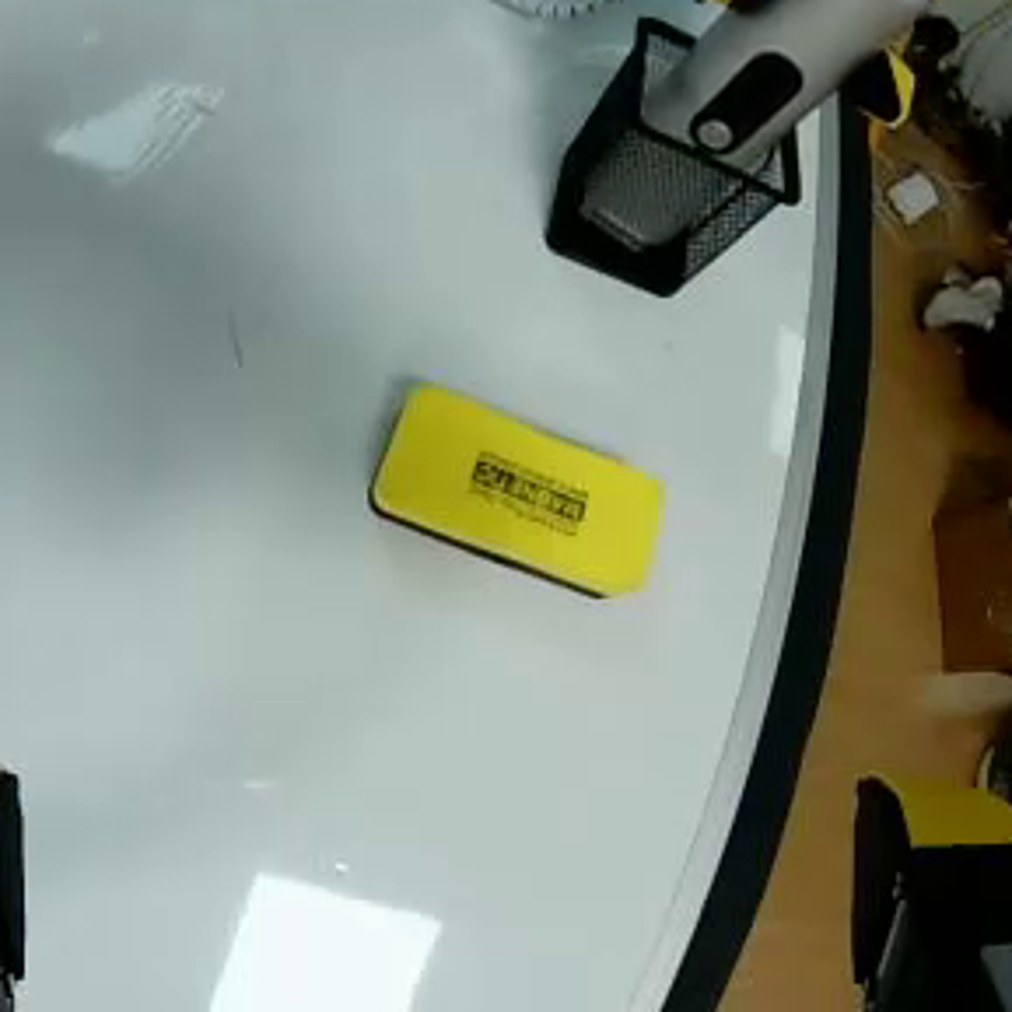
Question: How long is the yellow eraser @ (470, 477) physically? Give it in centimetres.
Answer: 10.9 cm.

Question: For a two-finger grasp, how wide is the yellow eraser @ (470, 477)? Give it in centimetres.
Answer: 5.0 cm.

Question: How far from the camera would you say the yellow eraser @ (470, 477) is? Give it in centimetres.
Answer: 26.9 cm.

